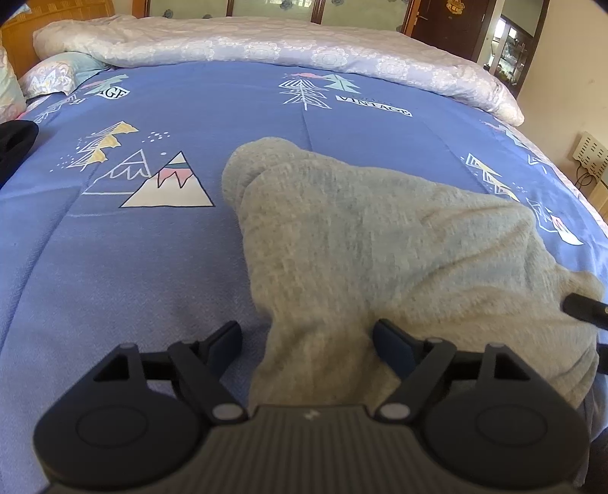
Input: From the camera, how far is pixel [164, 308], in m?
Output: 0.154 m
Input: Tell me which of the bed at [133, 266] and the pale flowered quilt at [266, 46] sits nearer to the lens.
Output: The bed
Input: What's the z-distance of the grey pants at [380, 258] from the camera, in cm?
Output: 15.3 cm
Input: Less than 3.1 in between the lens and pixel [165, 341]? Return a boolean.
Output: False
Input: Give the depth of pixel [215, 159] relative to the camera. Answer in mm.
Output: 272 mm
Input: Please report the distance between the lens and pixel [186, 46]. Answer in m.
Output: 0.569 m
